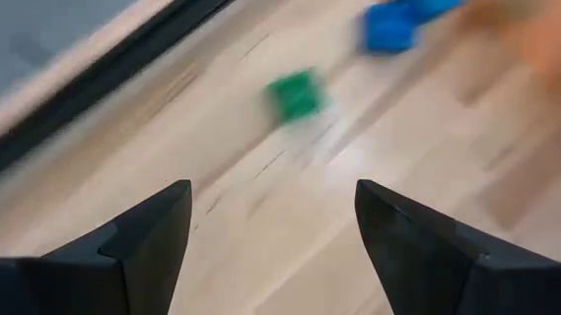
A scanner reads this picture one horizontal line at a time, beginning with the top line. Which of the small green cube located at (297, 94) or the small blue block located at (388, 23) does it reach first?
The small blue block
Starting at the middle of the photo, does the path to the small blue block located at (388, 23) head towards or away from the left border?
Away from
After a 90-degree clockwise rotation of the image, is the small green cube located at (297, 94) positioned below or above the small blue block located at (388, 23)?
Above
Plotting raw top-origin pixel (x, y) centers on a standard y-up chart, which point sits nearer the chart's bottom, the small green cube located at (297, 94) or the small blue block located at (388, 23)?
The small blue block
